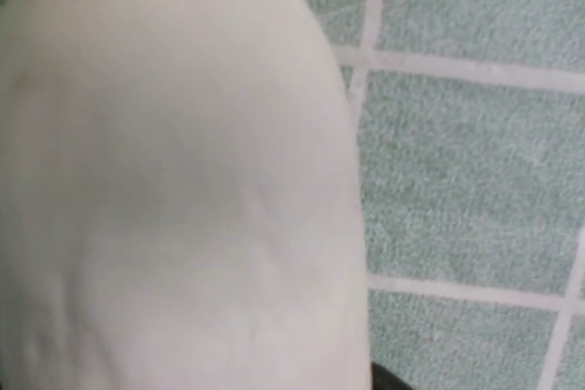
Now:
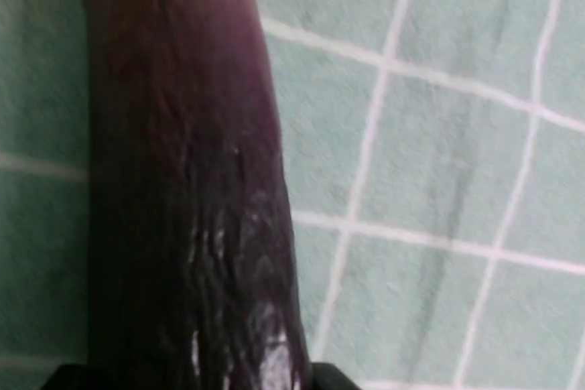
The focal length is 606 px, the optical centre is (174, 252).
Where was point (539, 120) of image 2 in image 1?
out of view
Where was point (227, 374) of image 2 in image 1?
moved
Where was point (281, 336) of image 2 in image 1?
moved
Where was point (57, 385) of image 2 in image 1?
on the gripper
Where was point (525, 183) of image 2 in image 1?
out of view
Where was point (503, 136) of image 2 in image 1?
out of view
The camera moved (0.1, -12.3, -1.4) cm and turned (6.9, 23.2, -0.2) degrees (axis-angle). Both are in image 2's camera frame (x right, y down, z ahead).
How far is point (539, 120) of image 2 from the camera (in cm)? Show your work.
In image 1: out of view, so can't triangulate
Depth ≈ 16.6 cm
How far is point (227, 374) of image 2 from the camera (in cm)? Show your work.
In image 1: it moved, so can't triangulate
Depth ≈ 9.2 cm
